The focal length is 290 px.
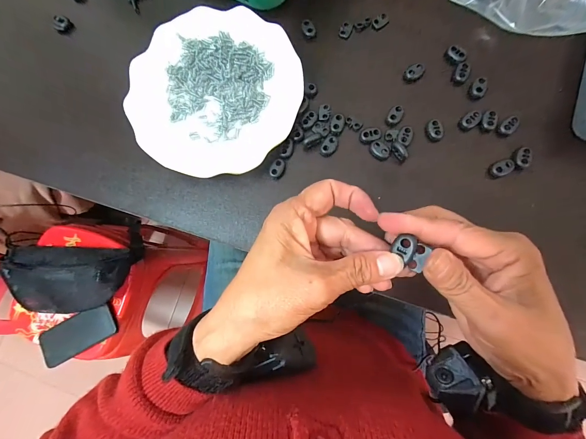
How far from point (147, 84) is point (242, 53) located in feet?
0.353

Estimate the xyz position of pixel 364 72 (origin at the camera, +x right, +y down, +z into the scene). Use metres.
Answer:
(0.077, -0.160, 0.318)

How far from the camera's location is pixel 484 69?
0.977 ft

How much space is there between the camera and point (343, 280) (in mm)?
171

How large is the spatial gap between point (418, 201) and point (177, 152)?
250mm

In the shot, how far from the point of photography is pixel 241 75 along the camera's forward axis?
31.0 cm

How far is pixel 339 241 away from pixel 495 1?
0.980ft

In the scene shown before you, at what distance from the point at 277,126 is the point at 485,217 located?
0.222 meters

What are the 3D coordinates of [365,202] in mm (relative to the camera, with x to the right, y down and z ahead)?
(48, -11, 193)

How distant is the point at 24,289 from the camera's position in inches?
23.74

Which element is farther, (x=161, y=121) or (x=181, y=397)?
(x=161, y=121)

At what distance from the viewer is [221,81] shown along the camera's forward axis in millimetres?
315

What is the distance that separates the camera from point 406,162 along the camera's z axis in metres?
0.301

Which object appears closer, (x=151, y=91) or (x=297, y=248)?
(x=297, y=248)

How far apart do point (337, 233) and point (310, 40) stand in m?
0.244

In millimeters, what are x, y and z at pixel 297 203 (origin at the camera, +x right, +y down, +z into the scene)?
(3, -11, 189)

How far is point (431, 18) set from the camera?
1.023 feet

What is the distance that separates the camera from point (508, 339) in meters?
0.160

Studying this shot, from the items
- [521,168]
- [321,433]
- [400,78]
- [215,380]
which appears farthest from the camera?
[400,78]

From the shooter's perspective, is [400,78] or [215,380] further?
[400,78]

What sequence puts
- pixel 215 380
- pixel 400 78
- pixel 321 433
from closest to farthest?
pixel 321 433 → pixel 215 380 → pixel 400 78

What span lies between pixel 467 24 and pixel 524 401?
344 millimetres

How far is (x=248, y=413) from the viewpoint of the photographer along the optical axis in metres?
0.169
